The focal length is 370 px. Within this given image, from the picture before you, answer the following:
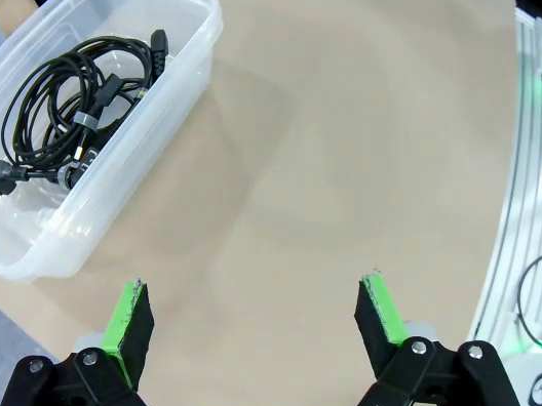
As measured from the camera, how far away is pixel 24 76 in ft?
1.124

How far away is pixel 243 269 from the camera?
0.357 m

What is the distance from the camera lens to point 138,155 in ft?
1.094

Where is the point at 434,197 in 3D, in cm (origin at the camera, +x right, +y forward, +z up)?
(18.7, 39.7, 0.6)

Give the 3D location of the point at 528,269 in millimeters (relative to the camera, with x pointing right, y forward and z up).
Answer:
(441, 523, -115)

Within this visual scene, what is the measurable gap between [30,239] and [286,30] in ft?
1.352

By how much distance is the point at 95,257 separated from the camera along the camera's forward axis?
34.9 centimetres

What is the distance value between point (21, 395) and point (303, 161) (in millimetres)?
358

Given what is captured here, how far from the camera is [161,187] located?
0.379m

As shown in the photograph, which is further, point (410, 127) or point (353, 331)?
point (410, 127)

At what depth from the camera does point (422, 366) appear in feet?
0.280

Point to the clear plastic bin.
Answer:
(189,19)

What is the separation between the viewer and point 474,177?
1.341ft

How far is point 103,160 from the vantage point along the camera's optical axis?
0.266 m

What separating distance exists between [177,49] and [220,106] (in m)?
0.091

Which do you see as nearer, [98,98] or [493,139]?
[98,98]

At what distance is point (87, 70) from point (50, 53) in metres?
0.078

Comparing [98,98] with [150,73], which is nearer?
[98,98]
